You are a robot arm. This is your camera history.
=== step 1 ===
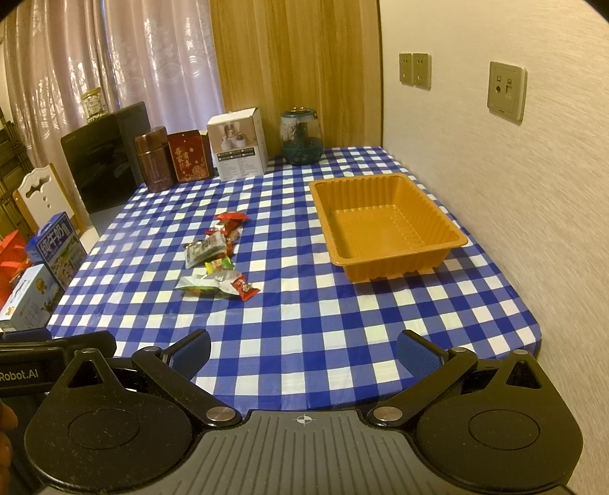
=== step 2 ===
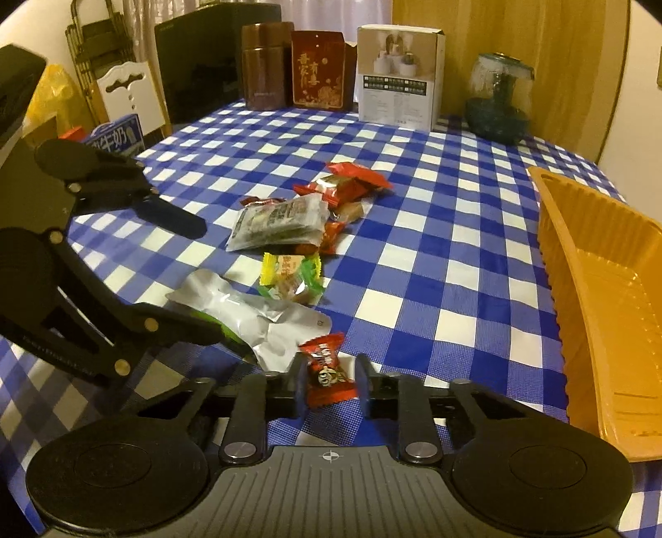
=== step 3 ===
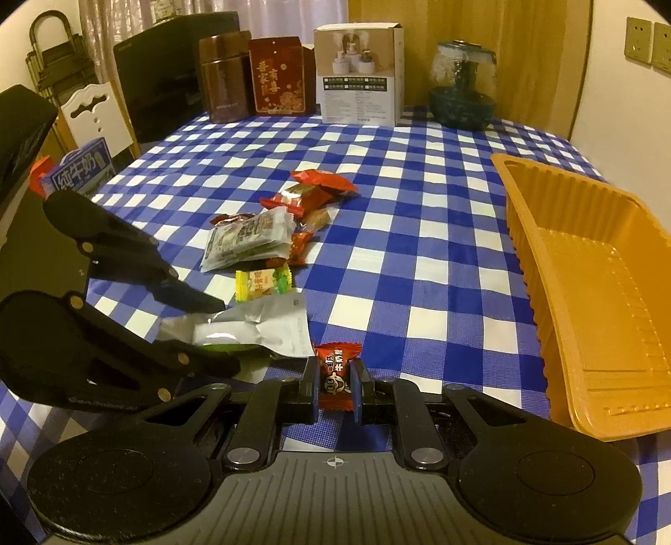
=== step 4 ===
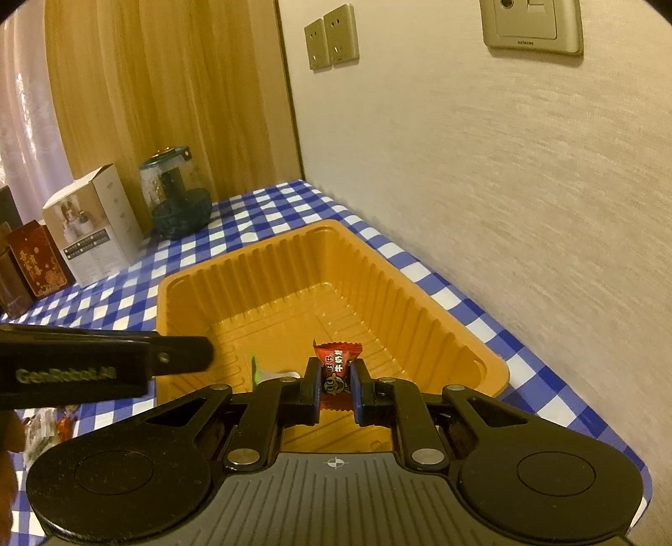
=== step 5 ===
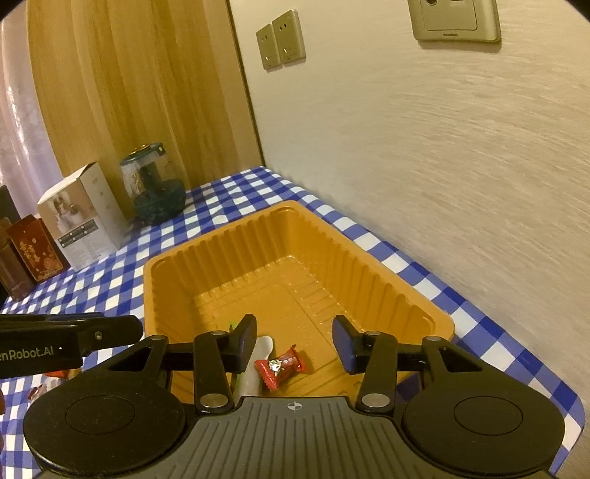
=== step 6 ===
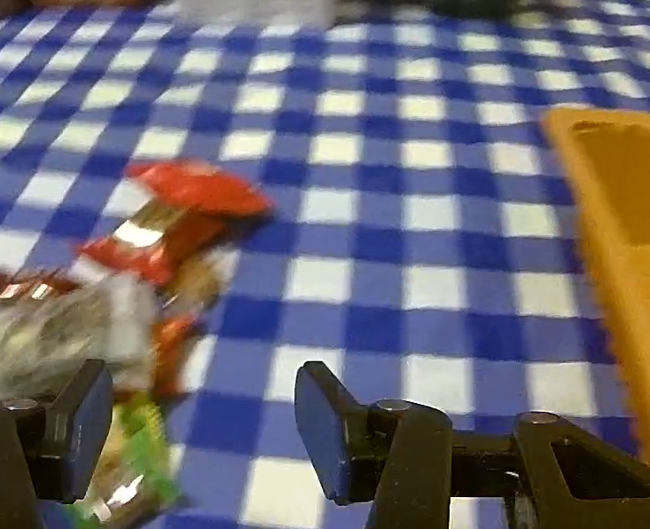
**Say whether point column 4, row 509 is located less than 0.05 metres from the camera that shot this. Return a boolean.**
false

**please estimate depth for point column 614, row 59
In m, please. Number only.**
0.503

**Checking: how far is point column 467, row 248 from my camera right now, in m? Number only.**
0.335

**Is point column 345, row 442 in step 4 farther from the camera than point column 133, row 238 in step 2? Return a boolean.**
false

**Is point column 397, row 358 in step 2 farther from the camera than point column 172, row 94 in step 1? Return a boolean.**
false

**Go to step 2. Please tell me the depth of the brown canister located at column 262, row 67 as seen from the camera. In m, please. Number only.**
0.493

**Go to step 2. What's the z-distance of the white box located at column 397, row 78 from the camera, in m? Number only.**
0.422

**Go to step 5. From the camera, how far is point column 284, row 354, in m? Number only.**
0.233

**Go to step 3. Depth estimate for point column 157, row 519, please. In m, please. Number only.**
0.034

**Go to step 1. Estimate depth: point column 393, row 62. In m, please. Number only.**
0.658

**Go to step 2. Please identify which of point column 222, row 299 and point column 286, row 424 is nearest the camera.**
point column 286, row 424

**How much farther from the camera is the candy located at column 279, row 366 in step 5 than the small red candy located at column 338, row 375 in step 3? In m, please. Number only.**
0.082

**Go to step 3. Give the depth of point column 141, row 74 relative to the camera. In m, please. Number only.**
0.648

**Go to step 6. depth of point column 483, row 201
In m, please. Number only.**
0.362

